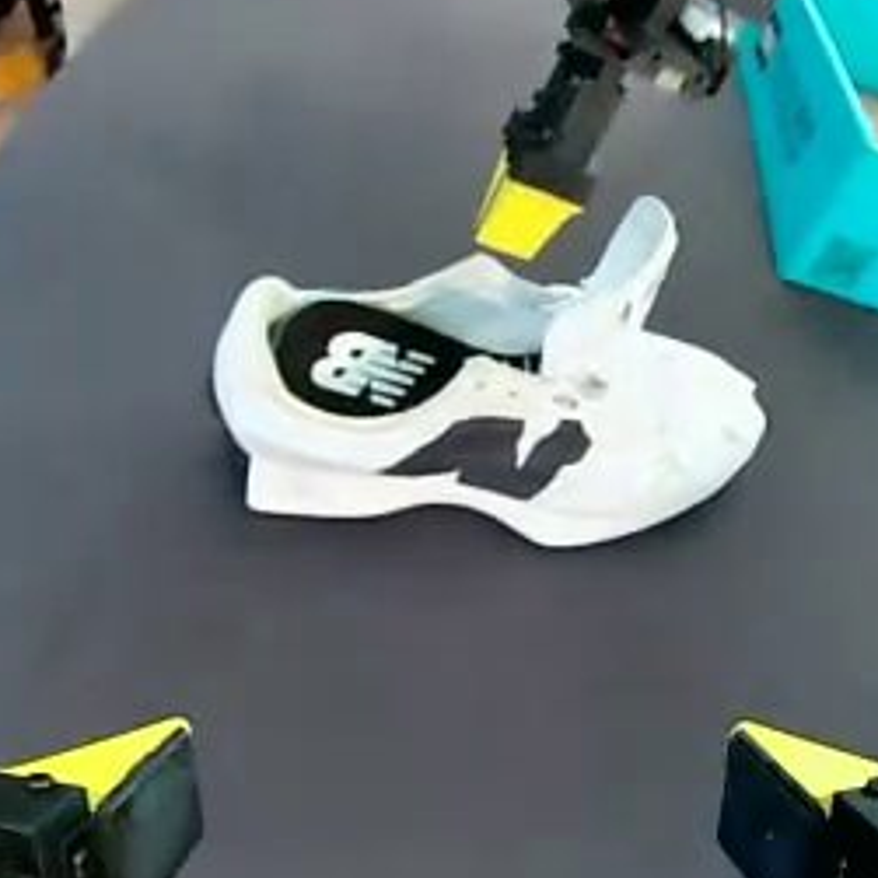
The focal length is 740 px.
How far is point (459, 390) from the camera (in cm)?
30.2
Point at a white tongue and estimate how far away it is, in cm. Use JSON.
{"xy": [617, 292], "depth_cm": 27.0}
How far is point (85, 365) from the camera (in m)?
0.41
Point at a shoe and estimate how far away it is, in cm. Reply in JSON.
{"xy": [526, 404], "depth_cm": 32.3}
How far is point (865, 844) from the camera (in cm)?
6.5
